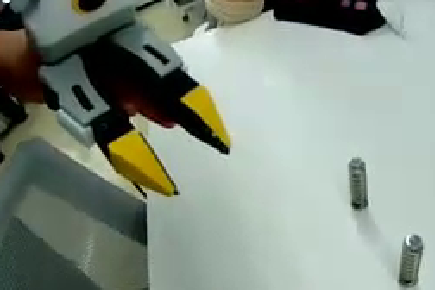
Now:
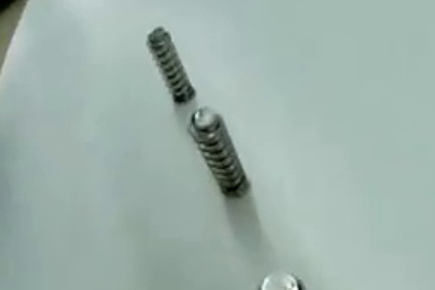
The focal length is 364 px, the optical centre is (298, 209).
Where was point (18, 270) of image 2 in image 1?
out of view
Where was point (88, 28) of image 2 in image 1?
[244, 115]
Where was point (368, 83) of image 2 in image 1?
out of view
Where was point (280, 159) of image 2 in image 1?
out of view
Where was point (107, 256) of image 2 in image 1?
out of view
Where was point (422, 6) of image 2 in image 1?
out of view
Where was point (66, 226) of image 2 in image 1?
out of view
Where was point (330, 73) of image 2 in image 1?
out of view
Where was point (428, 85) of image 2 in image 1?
out of view
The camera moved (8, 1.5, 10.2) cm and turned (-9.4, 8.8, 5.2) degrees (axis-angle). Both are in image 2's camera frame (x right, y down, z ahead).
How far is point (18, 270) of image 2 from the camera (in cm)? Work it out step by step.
In image 1: out of view, so can't triangulate
Estimated depth ~ 18.5 cm
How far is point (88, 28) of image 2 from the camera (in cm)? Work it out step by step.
In image 1: (244, 115)
Lens distortion: too large to triangulate
Estimated depth ~ 32.0 cm
